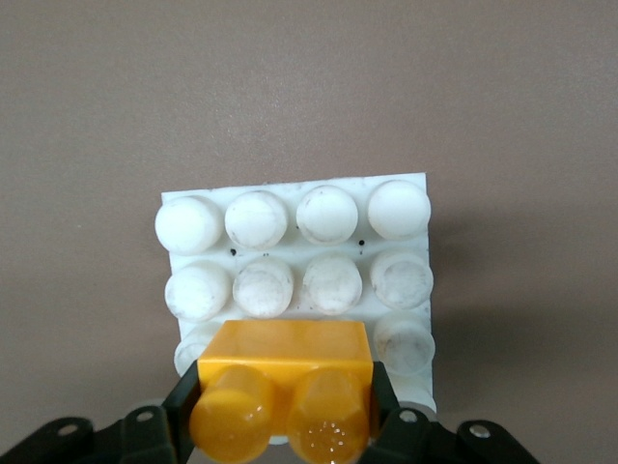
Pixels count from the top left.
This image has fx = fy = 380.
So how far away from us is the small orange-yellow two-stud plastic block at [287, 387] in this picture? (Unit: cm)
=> 14
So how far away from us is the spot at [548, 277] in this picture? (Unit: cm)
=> 19
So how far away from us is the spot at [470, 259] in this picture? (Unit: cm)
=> 19
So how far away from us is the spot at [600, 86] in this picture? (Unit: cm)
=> 17
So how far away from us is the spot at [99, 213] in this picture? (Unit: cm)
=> 19
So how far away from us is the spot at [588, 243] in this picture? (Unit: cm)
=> 18
